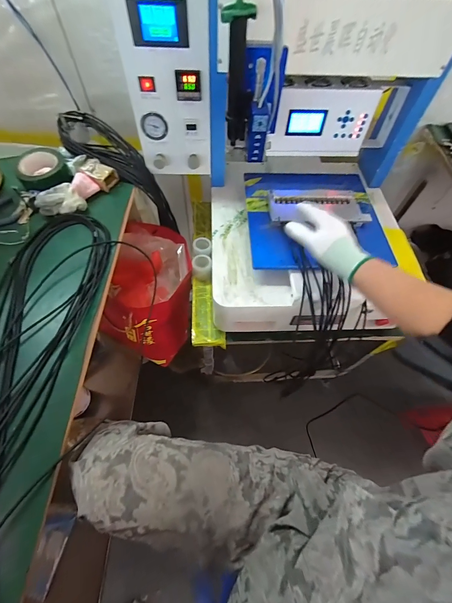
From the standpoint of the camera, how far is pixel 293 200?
2.037 ft

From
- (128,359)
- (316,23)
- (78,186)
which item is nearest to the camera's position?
(316,23)

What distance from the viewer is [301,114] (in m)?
0.580

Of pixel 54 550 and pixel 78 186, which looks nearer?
pixel 78 186

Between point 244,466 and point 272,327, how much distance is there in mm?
293

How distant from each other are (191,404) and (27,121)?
1043 millimetres

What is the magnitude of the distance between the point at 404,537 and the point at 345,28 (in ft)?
2.248

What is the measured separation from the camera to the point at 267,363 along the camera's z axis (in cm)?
106.6

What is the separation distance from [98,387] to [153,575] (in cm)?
63.2

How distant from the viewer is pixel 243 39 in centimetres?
38.5

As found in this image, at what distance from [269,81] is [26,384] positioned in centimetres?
57.8

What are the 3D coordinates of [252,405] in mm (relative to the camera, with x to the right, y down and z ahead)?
(100, 392, 1025)

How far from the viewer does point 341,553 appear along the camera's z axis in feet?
0.717

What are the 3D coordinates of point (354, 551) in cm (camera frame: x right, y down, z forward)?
(9.8, 19.0, 20.8)

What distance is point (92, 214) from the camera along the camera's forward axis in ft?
1.962

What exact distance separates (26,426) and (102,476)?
135 millimetres

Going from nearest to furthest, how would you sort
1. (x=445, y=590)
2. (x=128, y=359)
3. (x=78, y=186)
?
1. (x=445, y=590)
2. (x=78, y=186)
3. (x=128, y=359)

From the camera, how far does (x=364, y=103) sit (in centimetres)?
57.2

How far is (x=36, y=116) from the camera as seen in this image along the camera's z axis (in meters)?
0.817

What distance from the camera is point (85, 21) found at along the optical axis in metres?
0.607

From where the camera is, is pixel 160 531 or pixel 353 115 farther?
pixel 353 115

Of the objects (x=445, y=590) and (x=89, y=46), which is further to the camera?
(x=89, y=46)

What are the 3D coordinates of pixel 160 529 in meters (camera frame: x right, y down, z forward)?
(-0.083, 0.286, 0.343)
